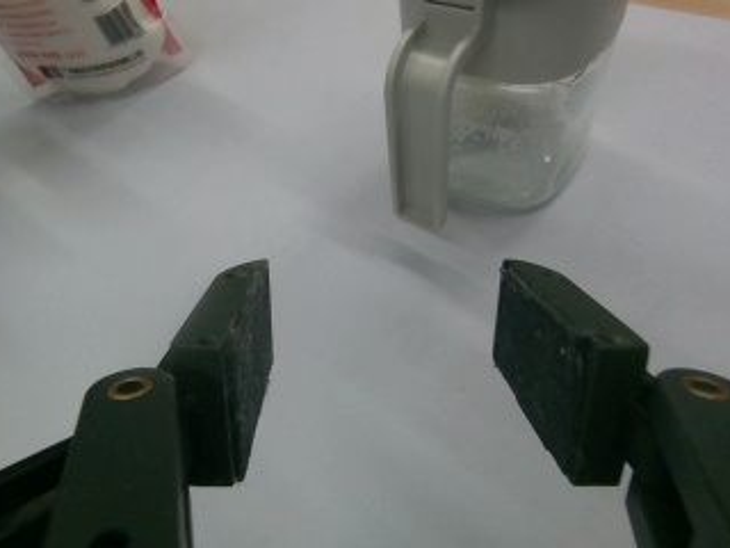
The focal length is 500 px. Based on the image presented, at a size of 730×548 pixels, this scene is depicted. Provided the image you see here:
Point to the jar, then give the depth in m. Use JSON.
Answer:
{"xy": [509, 113], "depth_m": 0.188}

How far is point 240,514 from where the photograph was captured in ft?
0.551

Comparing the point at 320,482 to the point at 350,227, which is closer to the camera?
the point at 320,482

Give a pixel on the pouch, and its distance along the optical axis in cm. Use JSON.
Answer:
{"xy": [74, 35], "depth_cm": 28.4}

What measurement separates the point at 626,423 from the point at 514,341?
2.5 centimetres

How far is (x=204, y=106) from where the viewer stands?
31.4 centimetres

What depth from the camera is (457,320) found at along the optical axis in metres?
0.199

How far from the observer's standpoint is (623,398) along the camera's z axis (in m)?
0.074

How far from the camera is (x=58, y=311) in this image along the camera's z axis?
234mm

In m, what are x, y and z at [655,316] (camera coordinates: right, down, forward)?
(0.108, 0.016, 0.188)

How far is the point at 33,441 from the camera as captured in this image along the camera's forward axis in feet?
0.645

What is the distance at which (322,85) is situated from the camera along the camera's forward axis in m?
0.307

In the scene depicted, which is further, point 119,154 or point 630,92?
point 119,154

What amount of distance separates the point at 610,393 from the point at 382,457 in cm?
11.2

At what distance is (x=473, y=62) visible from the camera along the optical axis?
163 millimetres

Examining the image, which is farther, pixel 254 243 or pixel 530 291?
pixel 254 243

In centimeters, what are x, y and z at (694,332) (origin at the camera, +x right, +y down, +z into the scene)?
(11.8, 2.1, 18.2)

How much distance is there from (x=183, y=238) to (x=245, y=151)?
6.6 cm

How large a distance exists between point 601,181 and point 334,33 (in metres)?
0.210
